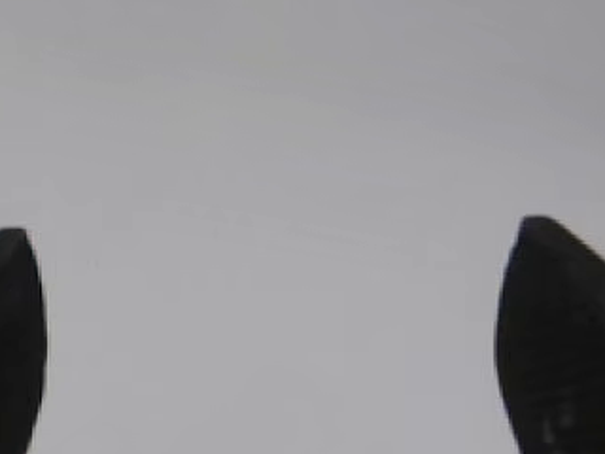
What's the distance from my viewpoint to point column 57, row 439?
0.310 meters
Please tell me the depth of point column 46, row 258 as seen from the camera.
0.341 meters
What's the camera's distance to point column 127, row 358?
0.326 meters
Point column 426, row 324 is how far from the camera?
0.349 meters
Tell me the distance from the viewpoint to point column 524, row 252.
0.112 meters
Let me know the depth of point column 554, row 157.
0.395 meters
What's the as-the-crow-flies distance from point column 127, row 358 to point column 335, row 430?
0.075 meters
